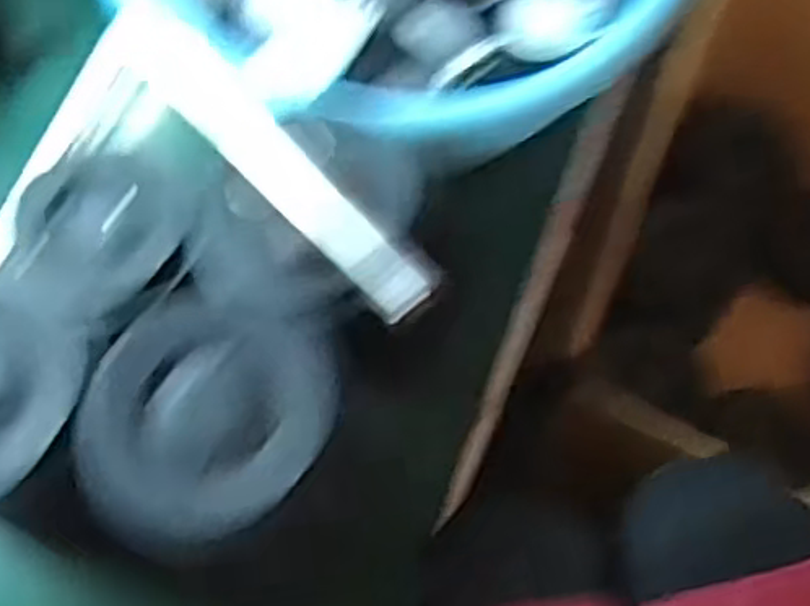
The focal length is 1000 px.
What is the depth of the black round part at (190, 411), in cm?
49.3
